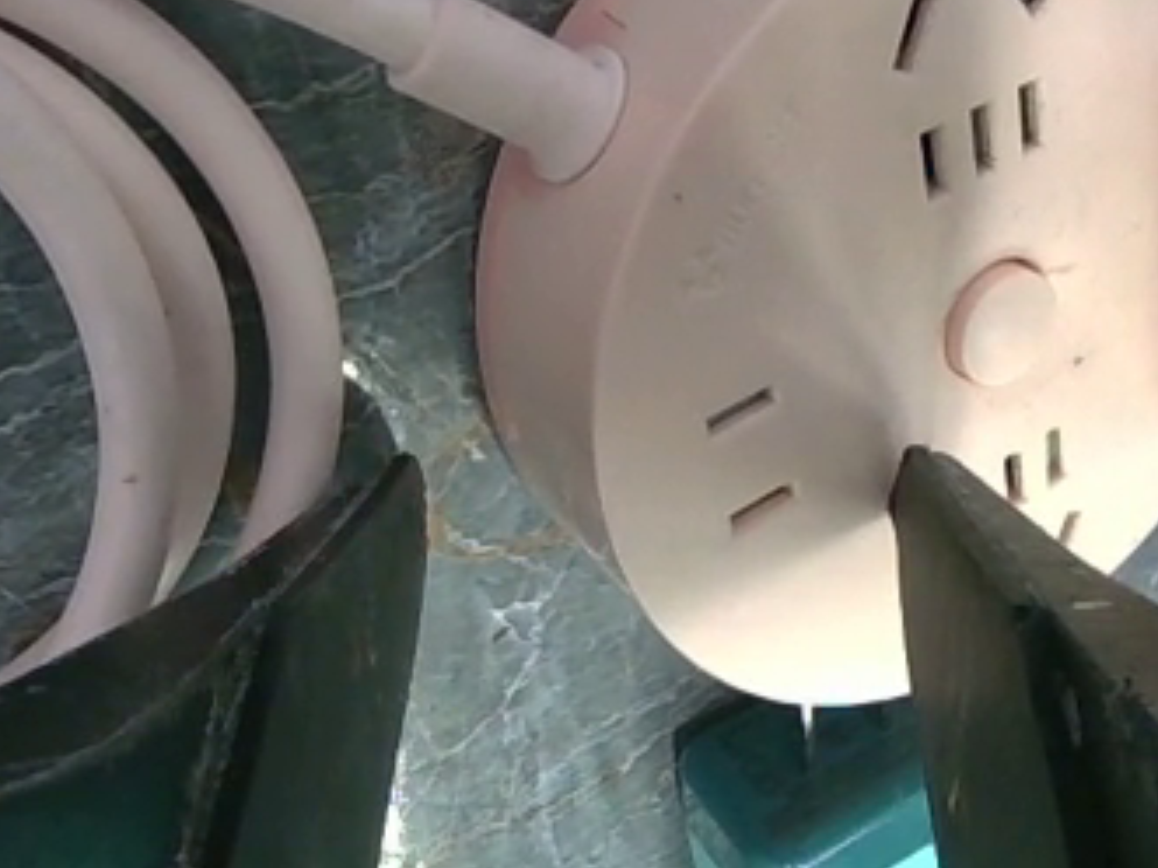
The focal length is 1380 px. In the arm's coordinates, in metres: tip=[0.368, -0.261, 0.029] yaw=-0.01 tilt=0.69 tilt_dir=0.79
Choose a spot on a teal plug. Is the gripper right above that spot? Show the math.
Teal plug: pixel (806, 813)
Spot straight below the gripper: (659, 491)
Offset right in the image ≈ 0.022 m
Offset up in the image ≈ -0.055 m
Image right, in the arm's axes = (cos(yaw), sin(yaw)) = (cos(-0.01), sin(-0.01)) = (1.000, -0.010)
Image up, in the arm's axes = (-sin(yaw), cos(yaw)) = (0.010, 1.000)
Move = offset right · image right + offset up · image up = 0.022 · (1.000, -0.010) + (-0.055) · (0.010, 1.000) = (0.021, -0.055) m
Target = tip + move = (0.368, -0.261) + (0.021, -0.055) = (0.389, -0.316) m
Length of the move = √(0.021² + (-0.055)²) = 0.059 m
Lined up (within 0.02 m)? 0.059 ≥ 0.02, so no
